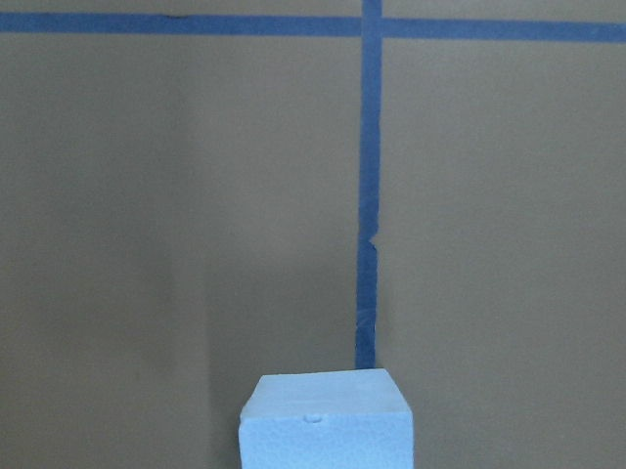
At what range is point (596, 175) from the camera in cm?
21.8

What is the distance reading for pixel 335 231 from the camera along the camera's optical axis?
218mm

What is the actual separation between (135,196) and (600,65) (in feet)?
0.77

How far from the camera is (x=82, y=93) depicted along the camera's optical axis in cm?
21.8

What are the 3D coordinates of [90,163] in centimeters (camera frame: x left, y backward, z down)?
(10.7, -21.8, -3.5)

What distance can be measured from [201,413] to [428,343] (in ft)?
0.37

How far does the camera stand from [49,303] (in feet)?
0.71

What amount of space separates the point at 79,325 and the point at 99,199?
6.1 centimetres

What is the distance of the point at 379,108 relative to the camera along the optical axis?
21.9 centimetres

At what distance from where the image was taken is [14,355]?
216 mm

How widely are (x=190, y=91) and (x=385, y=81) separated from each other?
0.10m

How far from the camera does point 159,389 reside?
216 millimetres

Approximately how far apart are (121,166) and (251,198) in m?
0.07

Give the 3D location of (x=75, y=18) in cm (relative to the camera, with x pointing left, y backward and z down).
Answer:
(11.4, -21.7, -10.5)

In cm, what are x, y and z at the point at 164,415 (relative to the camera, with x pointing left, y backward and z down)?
(7.0, -21.6, 8.5)

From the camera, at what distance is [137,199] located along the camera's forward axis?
218mm

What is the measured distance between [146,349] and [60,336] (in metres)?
0.04

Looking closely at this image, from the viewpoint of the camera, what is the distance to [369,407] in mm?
147
